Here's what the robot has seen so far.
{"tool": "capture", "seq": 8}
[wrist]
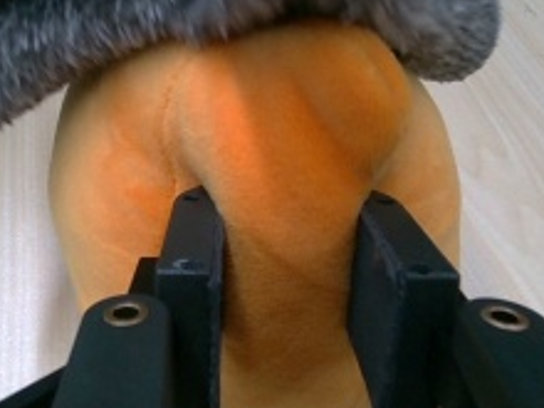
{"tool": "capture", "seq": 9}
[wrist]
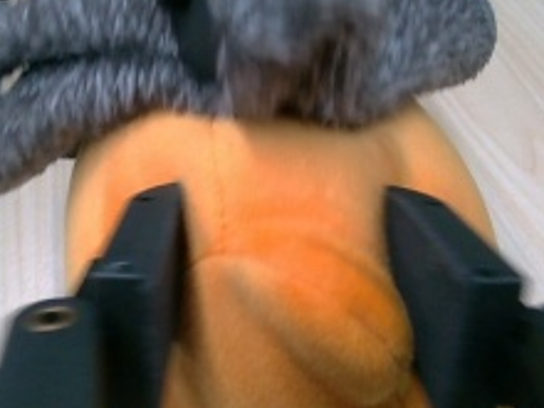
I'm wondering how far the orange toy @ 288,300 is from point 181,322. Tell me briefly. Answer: Close to 0.7 in.
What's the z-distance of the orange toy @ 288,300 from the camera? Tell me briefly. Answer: Roughly 3.2 in from the viewpoint.
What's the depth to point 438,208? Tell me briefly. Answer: 3.6 in.
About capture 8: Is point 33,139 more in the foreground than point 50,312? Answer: No
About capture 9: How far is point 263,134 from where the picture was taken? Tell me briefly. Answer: Maybe 4.4 in.
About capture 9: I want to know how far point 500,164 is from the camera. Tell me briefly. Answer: Close to 9.9 in.
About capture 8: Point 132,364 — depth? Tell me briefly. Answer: About 2.3 in.
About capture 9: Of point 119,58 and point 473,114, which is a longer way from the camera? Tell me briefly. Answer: Point 473,114 is the farther one.
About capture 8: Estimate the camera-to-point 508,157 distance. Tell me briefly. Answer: It's 10.8 in away.
